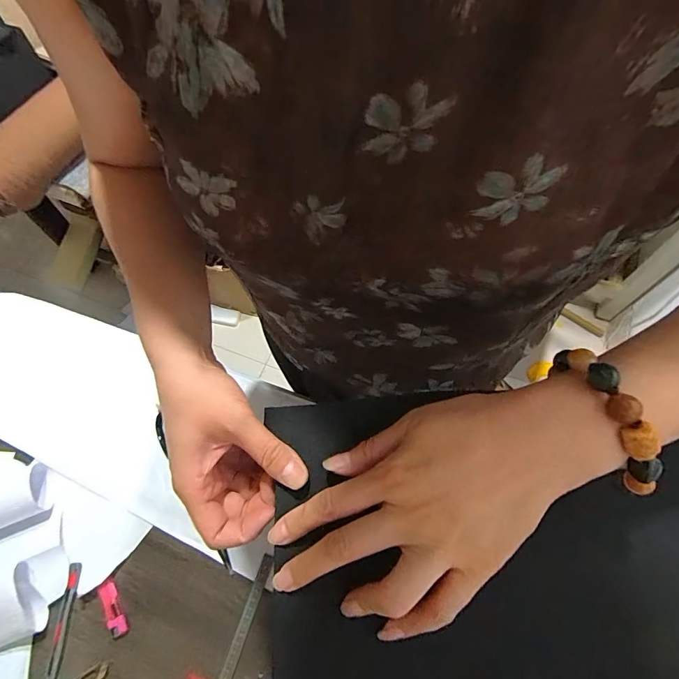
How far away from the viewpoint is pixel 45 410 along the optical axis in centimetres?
83.7

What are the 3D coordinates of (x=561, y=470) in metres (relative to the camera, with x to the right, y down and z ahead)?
(0.110, 0.066, 0.200)

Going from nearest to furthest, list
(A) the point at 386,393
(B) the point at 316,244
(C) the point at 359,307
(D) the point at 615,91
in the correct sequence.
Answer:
(D) the point at 615,91 → (B) the point at 316,244 → (C) the point at 359,307 → (A) the point at 386,393

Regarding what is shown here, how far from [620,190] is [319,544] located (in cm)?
22.8

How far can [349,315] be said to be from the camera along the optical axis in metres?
0.30

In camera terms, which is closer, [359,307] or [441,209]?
[441,209]

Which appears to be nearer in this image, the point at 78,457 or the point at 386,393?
the point at 386,393

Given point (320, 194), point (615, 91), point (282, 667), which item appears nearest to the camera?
point (615, 91)

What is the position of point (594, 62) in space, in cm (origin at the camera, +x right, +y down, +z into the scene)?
(8.9, -9.7, 14.6)

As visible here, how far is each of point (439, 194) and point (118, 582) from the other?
2.029 feet

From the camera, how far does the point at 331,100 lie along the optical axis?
6.31 inches

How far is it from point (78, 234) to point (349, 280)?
1.55 meters

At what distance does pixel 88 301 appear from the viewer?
1414 millimetres

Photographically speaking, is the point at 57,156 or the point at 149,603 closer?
the point at 149,603

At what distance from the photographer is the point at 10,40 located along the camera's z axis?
0.91m

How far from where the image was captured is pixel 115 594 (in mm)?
508

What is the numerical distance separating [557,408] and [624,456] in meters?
0.04

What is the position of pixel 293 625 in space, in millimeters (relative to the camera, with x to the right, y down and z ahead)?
(-61, 375, 504)

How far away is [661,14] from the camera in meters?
0.14

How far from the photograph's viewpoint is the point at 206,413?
0.816ft

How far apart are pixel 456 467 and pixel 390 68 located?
0.598ft

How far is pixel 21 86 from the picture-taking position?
36.60 inches

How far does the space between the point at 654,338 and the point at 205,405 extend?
270mm
